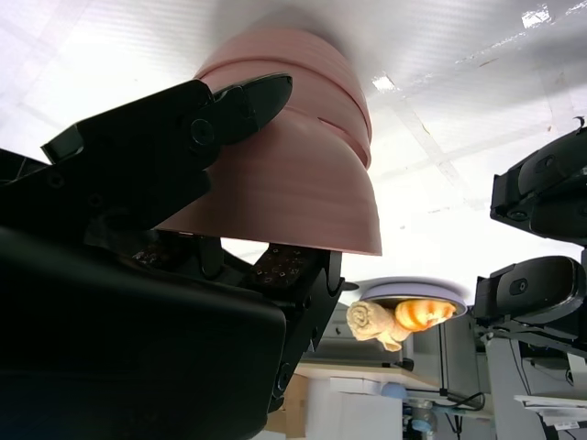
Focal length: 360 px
The spot at pixel x=526, y=27 has a depth from the camera of 21 centimeters.
The depth of the spot at pixel x=471, y=341 is 199 centimeters.
Relative to the camera, the spot at pixel x=449, y=368 is deeper than the spot at pixel x=567, y=60 by 154 centimeters.
The range from the camera to the spot at pixel x=481, y=78 is 25 centimeters.
The spot at pixel x=423, y=81 is at a depth of 26 centimeters.
The depth of the spot at pixel x=332, y=396 is 197 centimeters.
